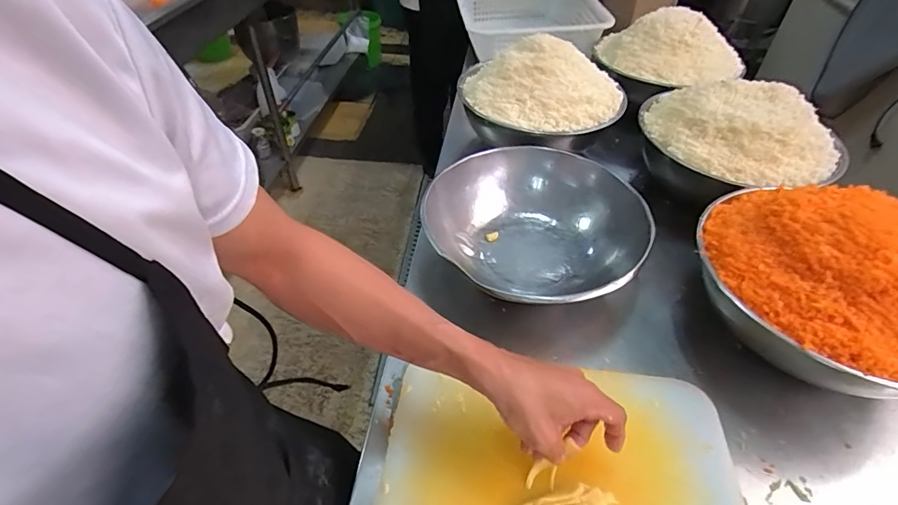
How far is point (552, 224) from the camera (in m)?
0.61
